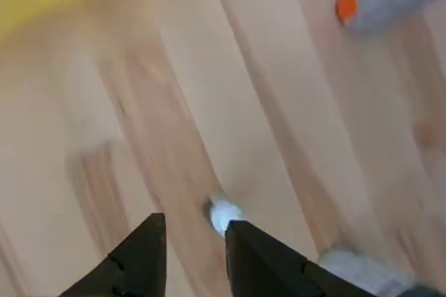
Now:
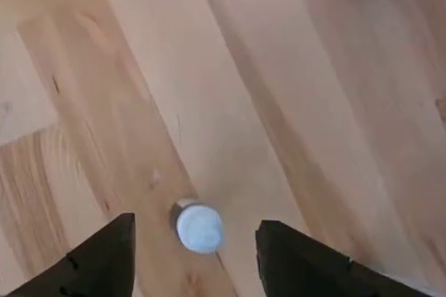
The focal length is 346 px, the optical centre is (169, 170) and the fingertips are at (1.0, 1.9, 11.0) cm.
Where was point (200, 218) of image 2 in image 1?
[229, 213]
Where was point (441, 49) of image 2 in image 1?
[420, 86]
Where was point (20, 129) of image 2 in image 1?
[95, 138]
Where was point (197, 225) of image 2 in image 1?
[226, 217]
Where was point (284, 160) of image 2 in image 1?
[290, 167]
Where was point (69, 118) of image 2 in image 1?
[130, 133]
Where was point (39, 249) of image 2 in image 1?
[108, 231]
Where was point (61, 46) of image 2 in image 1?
[126, 78]
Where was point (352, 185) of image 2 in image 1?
[342, 189]
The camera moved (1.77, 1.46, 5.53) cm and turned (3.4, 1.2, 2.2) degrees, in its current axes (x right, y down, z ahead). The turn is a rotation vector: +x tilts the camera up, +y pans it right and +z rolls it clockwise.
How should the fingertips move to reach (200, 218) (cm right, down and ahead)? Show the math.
In image 1: (229, 213)
Lens distortion: small
Corrected for the turn = (229, 213) rotated by (-3.4, -1.2, -2.2) degrees = (224, 232)
Disparity in x = 224 − 200 = 24 px
Pixels from centre = 224 − 169 = 55 px
Depth = (focal length × move right − pixels from centre × move ahead) / disparity = (346 × 1.77 − 55 × 5.53) / 24 = (612.42 − 304.15) / 24 = 308.27 / 24 = 12.8 cm
Right of the camera = (x − centre x) × depth / focal length = (200 − 169) × 12.8 / 346 = 1.1 cm
Down from the camera = (y − centre y) × depth / focal length = (218 − 170) × 12.8 / 346 = 1.8 cm
From the fingertips = (right, down, depth) − fingertips = (1.1, 1.8, 12.8) − (1.0, 1.9, 11.0) = (0.1, -0.1, 1.8) cm
Between the fingers? no
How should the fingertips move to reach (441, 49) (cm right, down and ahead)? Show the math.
In image 1: (420, 86)
Lens distortion: small
Corrected for the turn = (420, 86) rotated by (-3.4, -1.2, -2.2) degrees = (403, 99)
Disparity in y = 99 − 49 = 50 px
Pixels from centre = 99 − 170 = -71 px
Depth = (focal length × move down − pixels from centre × move ahead) / disparity = (346 × 1.46 − (-71) × 5.53) / 50 = (505.16 − (-392.63)) / 50 = 897.79 / 50 = 18.0 cm
Right of the camera ≈ 14.4 cm
Down from the camera ≈ -6.4 cm
From the fingertips = (right, down, depth) − fingertips = (14.4, -6.4, 18.0) − (1.0, 1.9, 11.0) = (13.4, -8.3, 7.0) cm
Between the fingers? no
